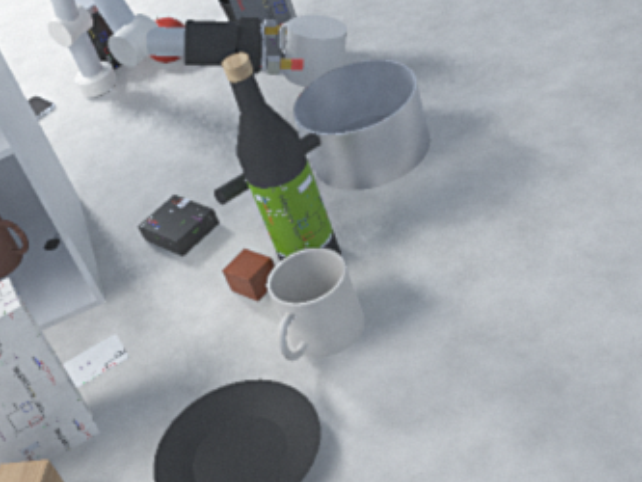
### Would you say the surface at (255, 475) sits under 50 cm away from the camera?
no

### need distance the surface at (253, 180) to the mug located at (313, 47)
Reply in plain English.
I'd say 32 cm.

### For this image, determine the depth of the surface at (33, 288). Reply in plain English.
146 cm from the camera.

